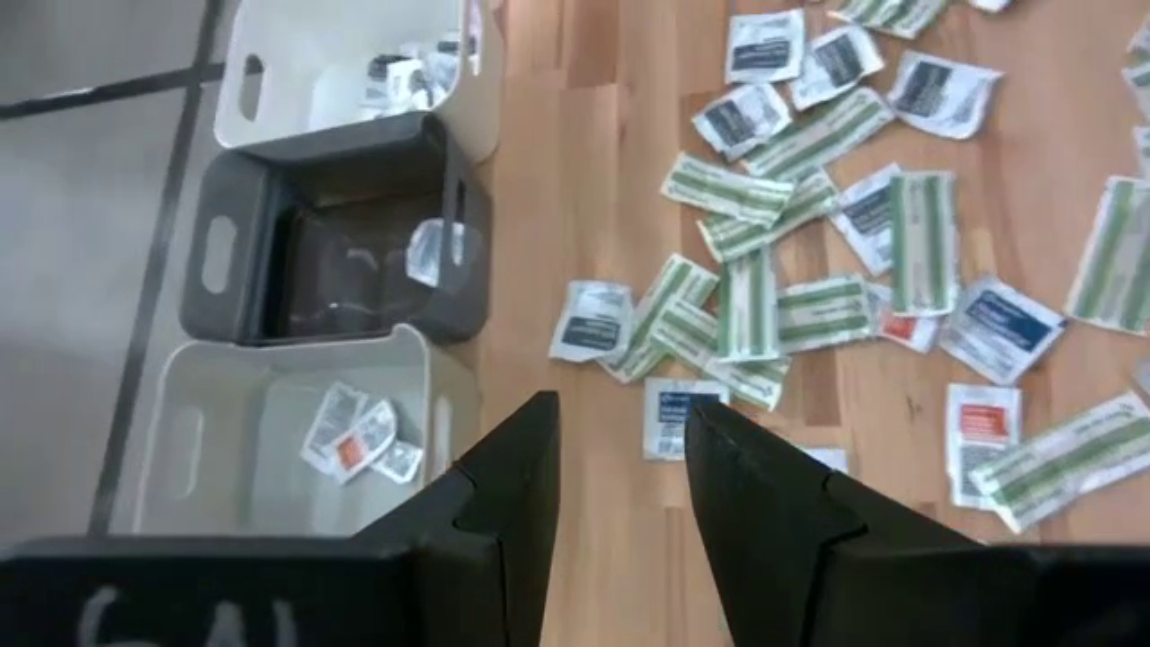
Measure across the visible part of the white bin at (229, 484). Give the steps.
Physical span ≈ 20.6 cm
Opposite edges: (150, 430), (475, 430)
Span in the image = 475 - 150 = 325 px
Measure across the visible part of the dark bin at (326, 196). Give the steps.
Physical span ≈ 20.6 cm
Opposite edges: (194, 229), (490, 226)
Span in the image = sqrt((490 - 194)^2 + (229 - 226)^2) = 296 px
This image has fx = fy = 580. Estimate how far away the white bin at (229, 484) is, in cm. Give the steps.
Depth = focal length * physical span / span in the image = 580 * 20.6 / 325 = 36.8 cm
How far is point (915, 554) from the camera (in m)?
0.048
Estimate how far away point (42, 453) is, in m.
1.673
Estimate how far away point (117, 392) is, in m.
1.648
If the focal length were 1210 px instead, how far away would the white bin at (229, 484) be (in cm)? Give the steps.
Depth = focal length * physical span / span in the image = 1210 * 20.6 / 325 = 76.7 cm
